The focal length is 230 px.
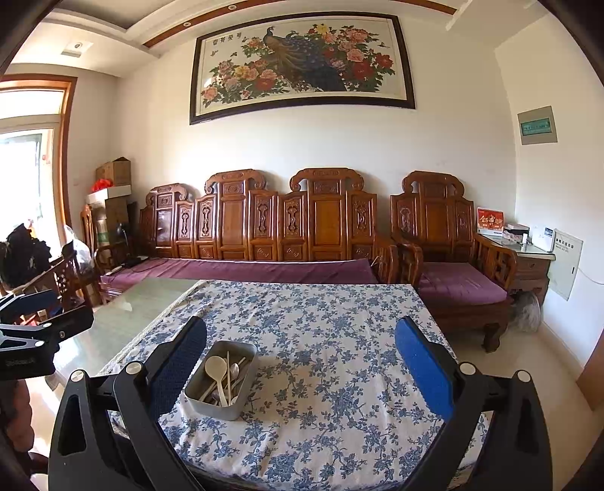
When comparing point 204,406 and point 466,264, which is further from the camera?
point 466,264

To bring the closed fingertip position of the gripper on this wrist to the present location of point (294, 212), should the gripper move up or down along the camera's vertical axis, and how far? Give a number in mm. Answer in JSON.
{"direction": "up", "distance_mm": 338}

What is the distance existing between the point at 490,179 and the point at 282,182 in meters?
1.739

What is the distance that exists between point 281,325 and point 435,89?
1991 mm

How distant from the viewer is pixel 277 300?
888 millimetres

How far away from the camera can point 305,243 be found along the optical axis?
1650mm

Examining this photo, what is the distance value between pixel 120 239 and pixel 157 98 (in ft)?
4.660

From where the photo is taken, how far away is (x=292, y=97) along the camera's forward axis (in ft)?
4.794

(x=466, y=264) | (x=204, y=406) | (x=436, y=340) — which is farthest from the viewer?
(x=466, y=264)

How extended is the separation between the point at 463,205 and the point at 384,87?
107.7cm

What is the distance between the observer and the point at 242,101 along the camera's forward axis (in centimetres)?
151.3

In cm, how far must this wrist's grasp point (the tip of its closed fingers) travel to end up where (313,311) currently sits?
69.2

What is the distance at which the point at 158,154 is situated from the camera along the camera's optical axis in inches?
68.80

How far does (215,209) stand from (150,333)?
127.9 cm

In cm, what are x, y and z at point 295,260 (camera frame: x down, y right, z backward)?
(4.2, -3.8, -166.8)

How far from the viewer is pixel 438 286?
106.2cm

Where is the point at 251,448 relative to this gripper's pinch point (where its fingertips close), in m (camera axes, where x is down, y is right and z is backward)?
(0.325, -0.094, -0.186)

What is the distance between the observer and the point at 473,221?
141.9 cm

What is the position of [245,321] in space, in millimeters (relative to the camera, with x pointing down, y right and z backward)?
(226, -187, -748)

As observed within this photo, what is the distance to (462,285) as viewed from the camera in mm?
1061

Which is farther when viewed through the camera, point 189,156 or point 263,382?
point 189,156

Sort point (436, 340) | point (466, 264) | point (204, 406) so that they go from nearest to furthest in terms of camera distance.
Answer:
point (204, 406), point (436, 340), point (466, 264)

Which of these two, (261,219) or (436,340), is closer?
(436,340)

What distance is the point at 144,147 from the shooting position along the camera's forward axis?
1.742m

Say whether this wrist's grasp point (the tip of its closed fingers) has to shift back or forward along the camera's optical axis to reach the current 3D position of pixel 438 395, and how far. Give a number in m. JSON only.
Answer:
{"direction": "back", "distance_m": 0.064}

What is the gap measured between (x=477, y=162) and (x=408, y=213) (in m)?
0.812

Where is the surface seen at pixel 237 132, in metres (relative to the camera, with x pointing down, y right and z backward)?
(-0.970, -0.503, -1.618)
